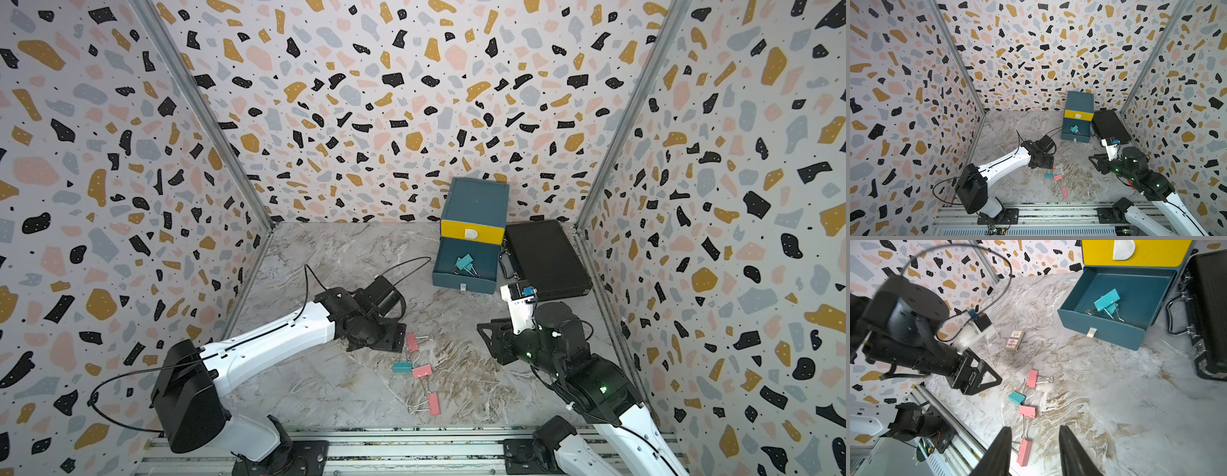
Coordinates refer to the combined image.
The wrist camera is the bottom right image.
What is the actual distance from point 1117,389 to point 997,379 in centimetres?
28.5

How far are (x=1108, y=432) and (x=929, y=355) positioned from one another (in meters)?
0.37

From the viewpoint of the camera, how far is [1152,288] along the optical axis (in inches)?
11.86

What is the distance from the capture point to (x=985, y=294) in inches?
33.48

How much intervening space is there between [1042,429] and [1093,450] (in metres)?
0.12

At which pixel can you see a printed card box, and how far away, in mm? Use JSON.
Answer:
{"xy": [1014, 340], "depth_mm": 503}

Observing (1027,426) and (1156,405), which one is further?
(1027,426)

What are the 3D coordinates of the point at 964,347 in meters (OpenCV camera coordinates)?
(-0.143, -0.018, 0.263)

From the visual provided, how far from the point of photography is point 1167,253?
0.22m

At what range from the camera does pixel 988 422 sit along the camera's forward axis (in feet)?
1.34

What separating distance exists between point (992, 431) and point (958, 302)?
2.213ft

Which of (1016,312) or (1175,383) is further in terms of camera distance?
(1016,312)

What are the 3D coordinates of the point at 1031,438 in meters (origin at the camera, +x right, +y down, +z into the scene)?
(-0.012, 0.194, 0.341)

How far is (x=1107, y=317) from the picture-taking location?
0.33 meters

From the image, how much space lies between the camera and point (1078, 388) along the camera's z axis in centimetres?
35.1

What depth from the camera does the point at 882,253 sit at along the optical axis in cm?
49.4

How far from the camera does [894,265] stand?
523 millimetres

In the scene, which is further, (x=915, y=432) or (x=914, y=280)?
(x=914, y=280)
